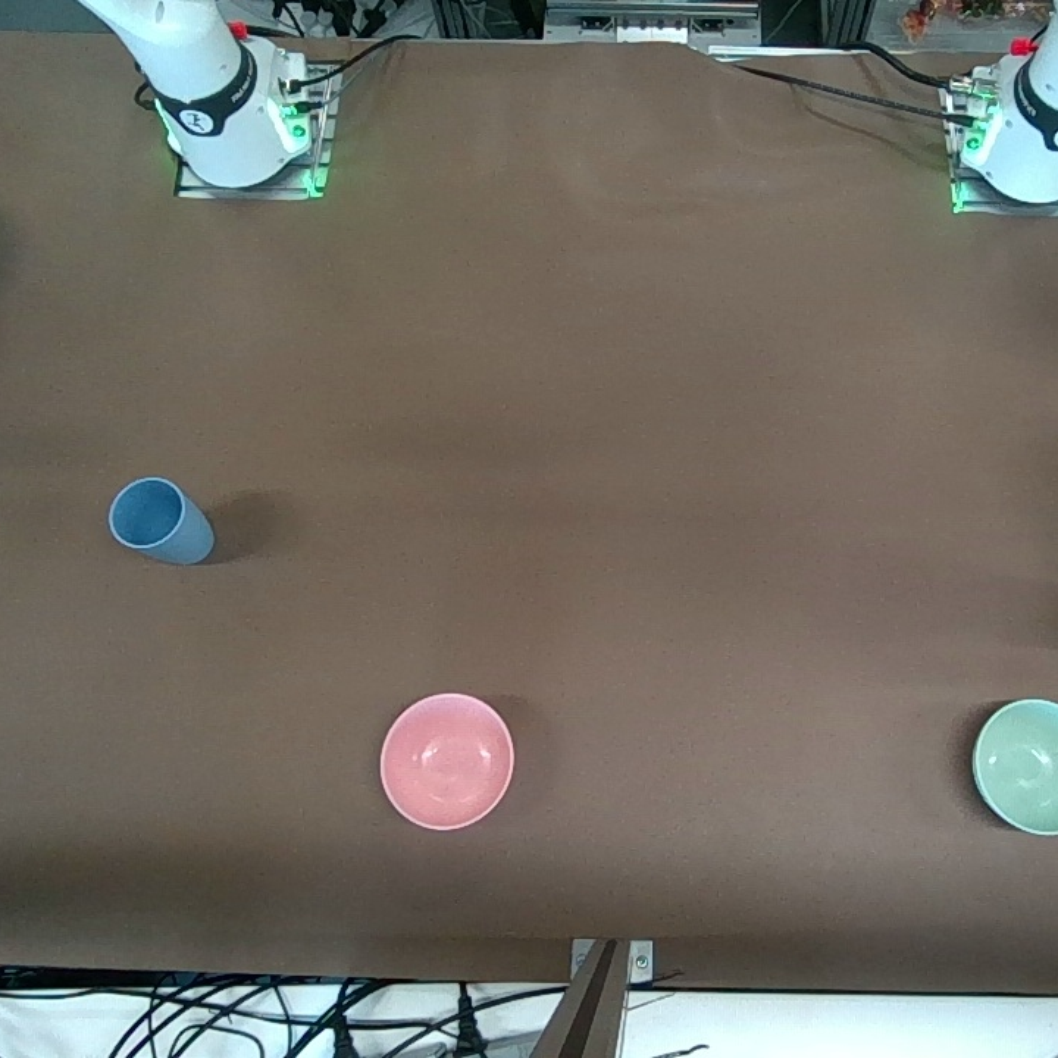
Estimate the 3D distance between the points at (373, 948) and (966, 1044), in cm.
59.5
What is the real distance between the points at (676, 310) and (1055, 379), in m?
0.469
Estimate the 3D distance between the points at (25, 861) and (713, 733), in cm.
72.6
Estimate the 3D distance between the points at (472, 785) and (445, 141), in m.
0.833
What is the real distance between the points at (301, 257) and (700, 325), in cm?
51.3
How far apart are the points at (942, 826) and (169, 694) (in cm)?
83.8
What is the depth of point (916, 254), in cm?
121.9
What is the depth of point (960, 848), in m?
0.993
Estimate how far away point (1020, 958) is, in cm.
96.0
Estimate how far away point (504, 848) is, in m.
0.993
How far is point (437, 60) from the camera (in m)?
1.320
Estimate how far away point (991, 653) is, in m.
1.057
